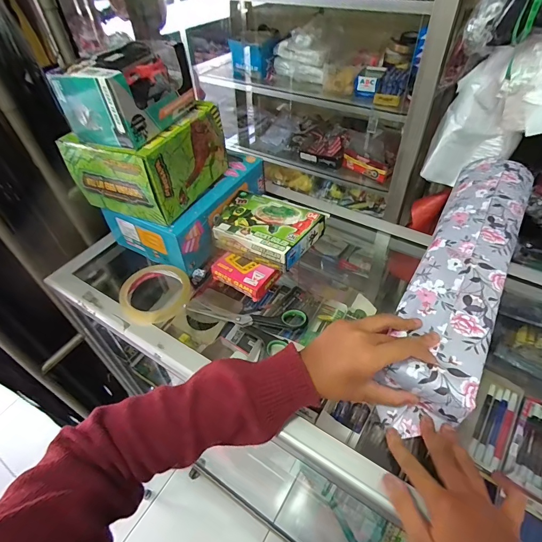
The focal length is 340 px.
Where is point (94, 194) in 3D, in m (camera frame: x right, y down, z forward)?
(-0.245, -0.106, 0.473)

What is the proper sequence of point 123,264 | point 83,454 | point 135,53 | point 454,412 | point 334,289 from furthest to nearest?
point 334,289
point 123,264
point 135,53
point 454,412
point 83,454

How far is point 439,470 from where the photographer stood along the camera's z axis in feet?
0.984

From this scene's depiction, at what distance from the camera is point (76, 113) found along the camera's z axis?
0.387 meters

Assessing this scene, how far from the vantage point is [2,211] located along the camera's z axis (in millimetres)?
618

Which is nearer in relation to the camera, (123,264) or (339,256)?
(123,264)

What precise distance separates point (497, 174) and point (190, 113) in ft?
1.526

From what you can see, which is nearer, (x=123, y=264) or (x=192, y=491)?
(x=123, y=264)

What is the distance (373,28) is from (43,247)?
1.545 meters

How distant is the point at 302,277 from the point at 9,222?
1.100 m

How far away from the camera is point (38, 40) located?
20.21 inches

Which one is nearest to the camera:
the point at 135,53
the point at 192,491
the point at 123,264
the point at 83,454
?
the point at 83,454

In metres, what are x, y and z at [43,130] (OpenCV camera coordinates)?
(-0.391, -0.241, 0.586)

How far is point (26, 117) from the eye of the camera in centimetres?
54.6

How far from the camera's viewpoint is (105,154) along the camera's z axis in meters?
0.411

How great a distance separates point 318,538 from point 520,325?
0.993 m

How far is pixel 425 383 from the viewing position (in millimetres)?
325

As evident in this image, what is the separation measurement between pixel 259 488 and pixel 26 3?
1.394 m

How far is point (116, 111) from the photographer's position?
36.0 cm

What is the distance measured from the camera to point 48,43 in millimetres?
523

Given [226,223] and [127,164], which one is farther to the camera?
[226,223]

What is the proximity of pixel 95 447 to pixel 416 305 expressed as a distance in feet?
1.133

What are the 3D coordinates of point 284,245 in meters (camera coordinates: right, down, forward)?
(0.018, -0.034, 0.448)
